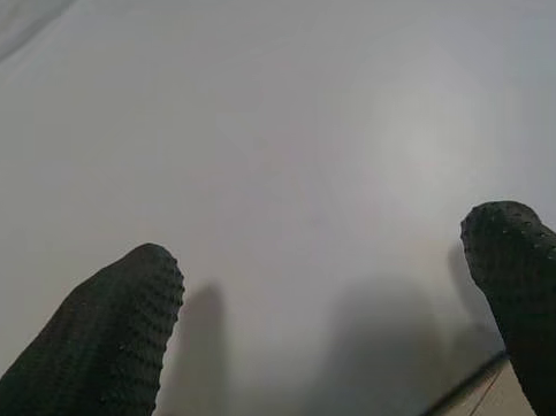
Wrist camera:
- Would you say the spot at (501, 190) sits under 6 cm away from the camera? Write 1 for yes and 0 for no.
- 0
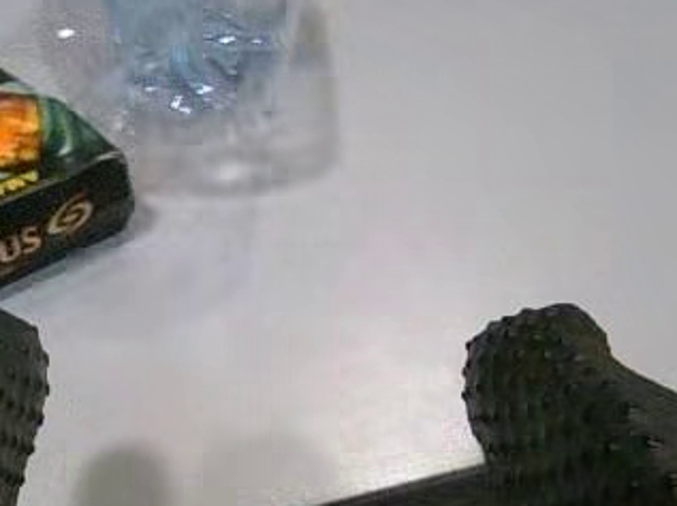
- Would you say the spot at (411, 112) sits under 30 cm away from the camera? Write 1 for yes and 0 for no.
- 1
